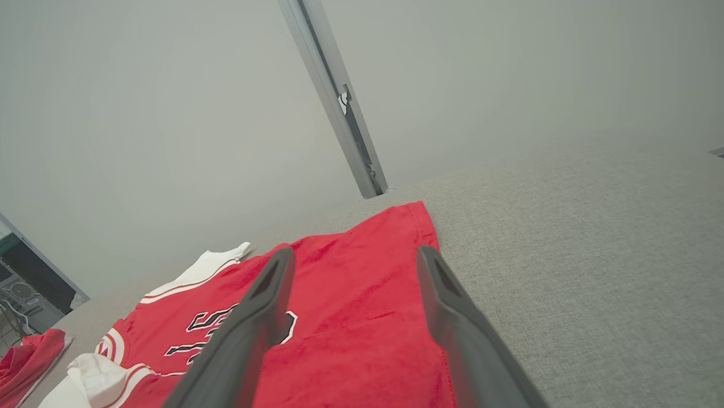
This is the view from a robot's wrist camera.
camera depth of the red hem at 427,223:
29 cm
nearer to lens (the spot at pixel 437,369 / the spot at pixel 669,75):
the spot at pixel 437,369
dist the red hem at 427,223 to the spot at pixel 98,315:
54 cm
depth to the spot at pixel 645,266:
18 cm
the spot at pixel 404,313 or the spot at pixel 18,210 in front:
the spot at pixel 404,313
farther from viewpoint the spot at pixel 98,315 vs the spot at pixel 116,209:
the spot at pixel 116,209
